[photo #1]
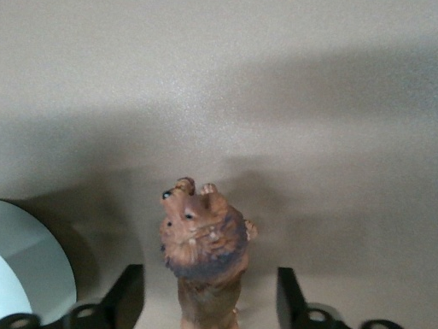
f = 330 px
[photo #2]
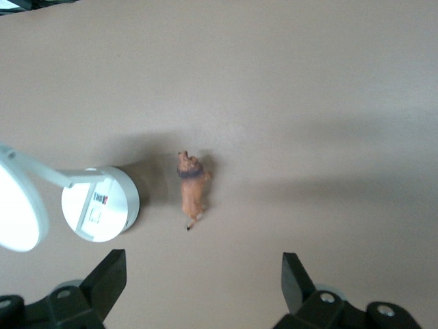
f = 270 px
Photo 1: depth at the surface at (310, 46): 16.1 centimetres
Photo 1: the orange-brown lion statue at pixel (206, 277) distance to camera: 11.6 centimetres
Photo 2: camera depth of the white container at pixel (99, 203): 42.1 centimetres
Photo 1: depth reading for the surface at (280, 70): 16.6 centimetres
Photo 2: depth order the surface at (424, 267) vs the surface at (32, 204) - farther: the surface at (424, 267)
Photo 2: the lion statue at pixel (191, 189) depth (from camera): 35.4 centimetres
